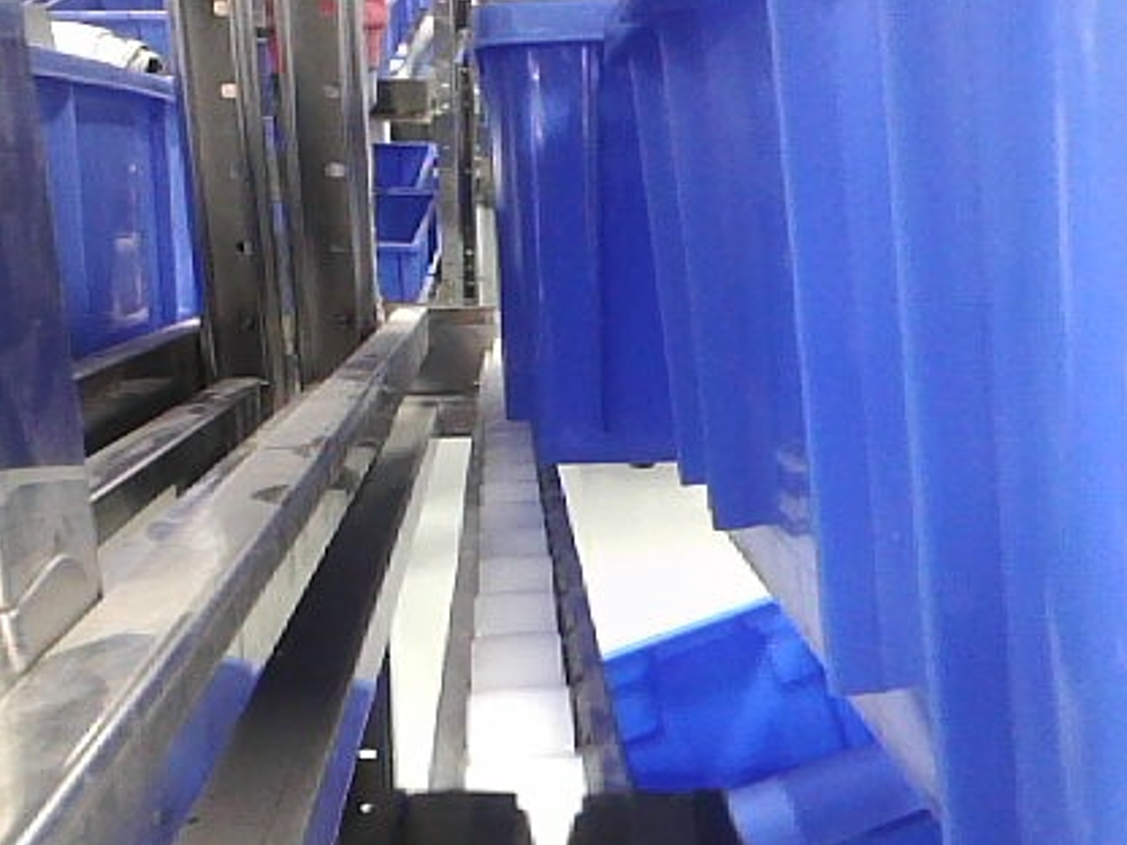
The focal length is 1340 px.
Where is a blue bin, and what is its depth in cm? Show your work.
Pixel: (581, 326)
Edge pixels: (544, 4), (596, 459)
Size in the image = sqrt((596 - 544)^2 + (459 - 4)^2) = 458 px
Physical size ≈ 18.9 cm
Depth = focal length * physical size / size in the image = 1340 * 18.9 / 458 = 55.3 cm
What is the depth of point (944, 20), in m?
0.18
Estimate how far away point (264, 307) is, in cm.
90.8
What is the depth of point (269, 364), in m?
0.92
